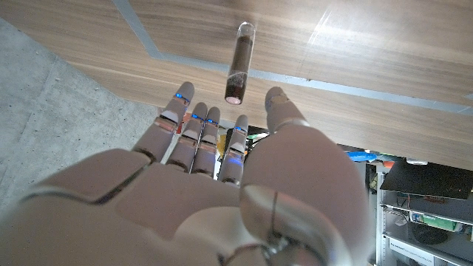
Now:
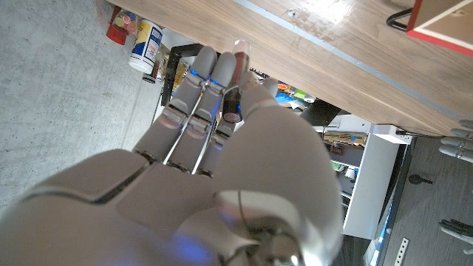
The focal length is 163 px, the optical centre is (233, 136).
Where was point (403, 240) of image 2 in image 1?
out of view
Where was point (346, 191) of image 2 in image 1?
out of view
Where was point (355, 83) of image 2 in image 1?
out of view
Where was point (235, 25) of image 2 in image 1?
[334, 114]
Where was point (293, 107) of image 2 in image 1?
[371, 160]
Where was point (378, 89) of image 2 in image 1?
out of view
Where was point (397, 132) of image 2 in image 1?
out of view
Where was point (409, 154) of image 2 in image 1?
out of view
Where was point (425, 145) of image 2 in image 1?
out of view
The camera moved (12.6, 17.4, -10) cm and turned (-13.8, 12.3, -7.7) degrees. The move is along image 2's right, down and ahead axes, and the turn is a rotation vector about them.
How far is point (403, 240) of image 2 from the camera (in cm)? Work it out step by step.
Same point in image 1: out of view, so can't triangulate
Depth ≈ 153.6 cm
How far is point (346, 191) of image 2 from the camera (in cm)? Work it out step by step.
Same point in image 1: out of view, so can't triangulate
Depth ≈ 201.9 cm
